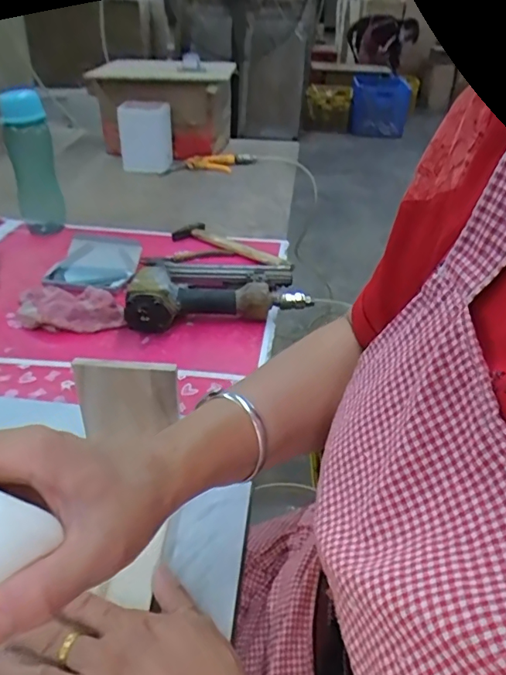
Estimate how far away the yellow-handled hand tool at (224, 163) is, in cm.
134.7
